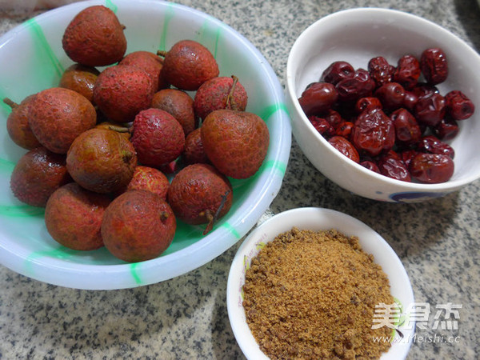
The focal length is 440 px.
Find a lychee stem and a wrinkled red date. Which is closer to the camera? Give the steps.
Lychee stem: at (217, 214), depth ≈ 18.6 cm
Wrinkled red date: at (373, 132), depth ≈ 21.0 cm
Compare the depths: 18.6 < 21.0
Closer: lychee stem
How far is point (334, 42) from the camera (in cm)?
24.1
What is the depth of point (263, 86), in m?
0.211
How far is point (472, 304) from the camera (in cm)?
20.8
